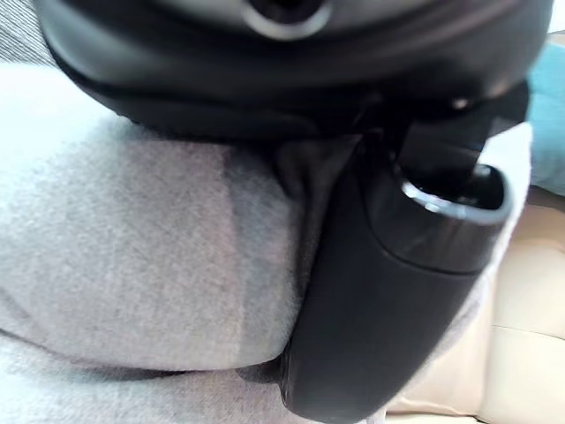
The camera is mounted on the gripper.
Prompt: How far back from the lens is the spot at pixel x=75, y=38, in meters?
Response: Roughly 0.043 m from the viewpoint.

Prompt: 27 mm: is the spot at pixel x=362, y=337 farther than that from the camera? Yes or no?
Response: Yes

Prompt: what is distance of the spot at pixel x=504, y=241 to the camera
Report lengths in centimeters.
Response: Roughly 5.5 cm from the viewpoint.

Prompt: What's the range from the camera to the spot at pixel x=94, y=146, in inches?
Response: That's 2.3 in.

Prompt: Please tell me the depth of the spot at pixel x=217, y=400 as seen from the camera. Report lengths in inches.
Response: About 3.0 in from the camera.

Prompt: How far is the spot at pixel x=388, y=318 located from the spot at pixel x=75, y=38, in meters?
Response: I'd say 0.078 m.

